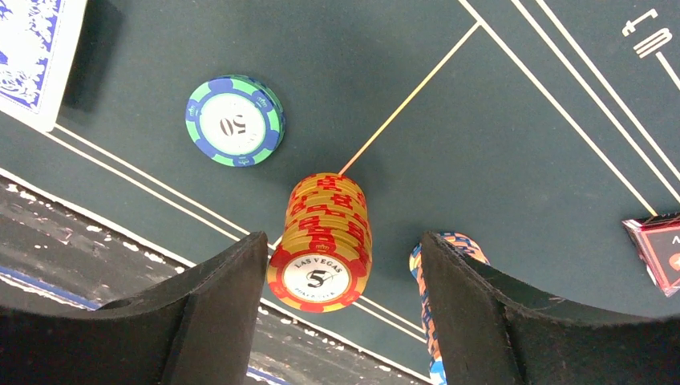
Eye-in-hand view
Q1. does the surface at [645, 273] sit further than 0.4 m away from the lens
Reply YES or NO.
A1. NO

